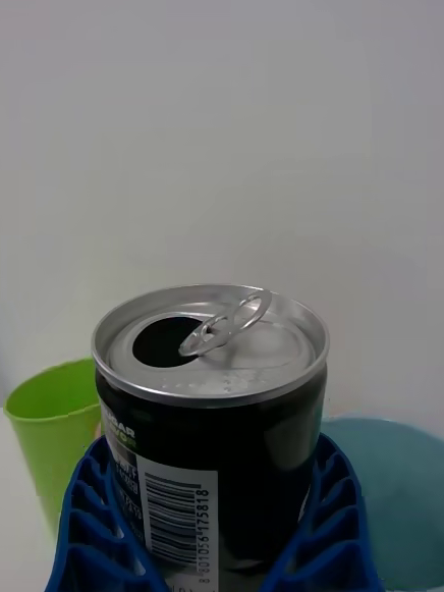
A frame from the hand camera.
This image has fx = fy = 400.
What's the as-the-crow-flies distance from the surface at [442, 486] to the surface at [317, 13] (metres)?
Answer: 0.402 metres
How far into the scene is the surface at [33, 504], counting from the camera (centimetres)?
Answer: 61.6 centimetres
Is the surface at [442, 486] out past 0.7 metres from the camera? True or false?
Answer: False
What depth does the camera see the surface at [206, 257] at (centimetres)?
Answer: 48.2 centimetres
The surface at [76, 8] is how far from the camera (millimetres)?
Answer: 488 millimetres
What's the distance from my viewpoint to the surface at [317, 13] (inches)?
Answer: 13.5 inches
